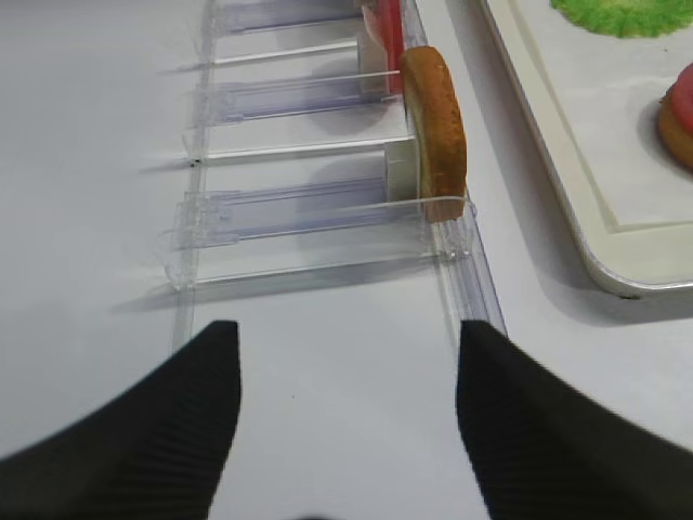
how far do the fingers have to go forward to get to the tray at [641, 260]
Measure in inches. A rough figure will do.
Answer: 7 inches
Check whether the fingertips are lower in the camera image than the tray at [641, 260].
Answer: yes
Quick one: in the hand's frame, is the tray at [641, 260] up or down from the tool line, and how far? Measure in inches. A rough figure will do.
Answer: 2 inches down
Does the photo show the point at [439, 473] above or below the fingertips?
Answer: below
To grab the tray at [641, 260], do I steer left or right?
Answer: right
